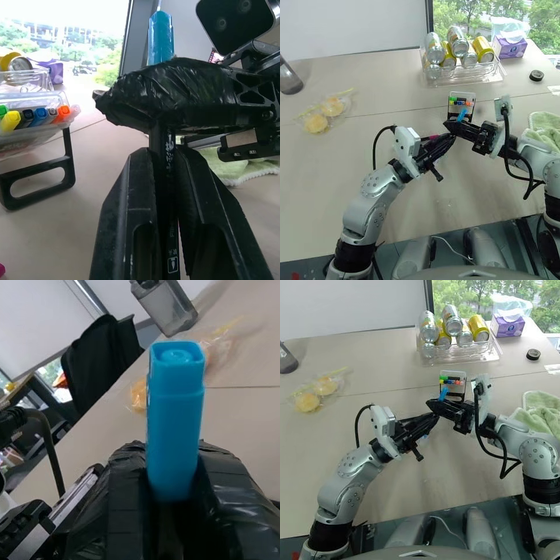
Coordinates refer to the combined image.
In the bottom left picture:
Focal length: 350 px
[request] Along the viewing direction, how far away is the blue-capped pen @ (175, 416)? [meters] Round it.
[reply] Roughly 0.07 m.
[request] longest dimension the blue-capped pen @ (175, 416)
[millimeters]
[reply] It comes to about 33 mm.
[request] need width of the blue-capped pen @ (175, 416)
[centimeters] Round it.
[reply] About 1 cm, judging by the image.
